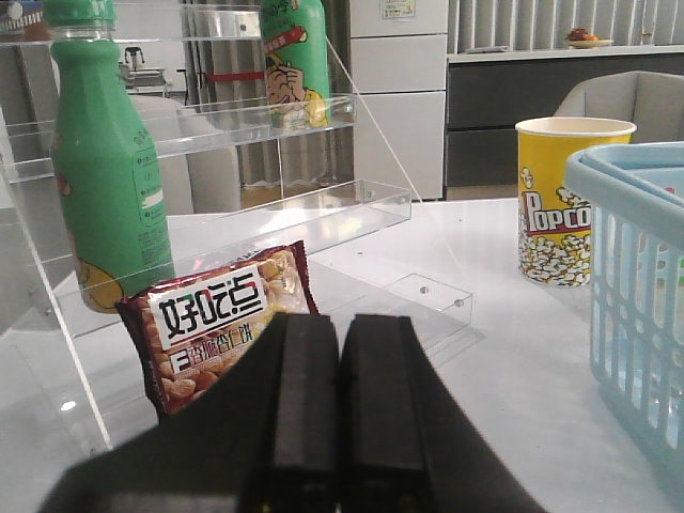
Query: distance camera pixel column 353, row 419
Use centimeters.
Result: 7.8 cm
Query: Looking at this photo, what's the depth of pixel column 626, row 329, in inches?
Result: 14.1 in
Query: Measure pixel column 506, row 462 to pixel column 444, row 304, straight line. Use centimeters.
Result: 23.3 cm
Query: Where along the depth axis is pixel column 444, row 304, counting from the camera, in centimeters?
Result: 58.0 cm
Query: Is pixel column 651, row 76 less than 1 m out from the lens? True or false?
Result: false
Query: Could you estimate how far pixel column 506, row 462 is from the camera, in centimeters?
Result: 36.0 cm
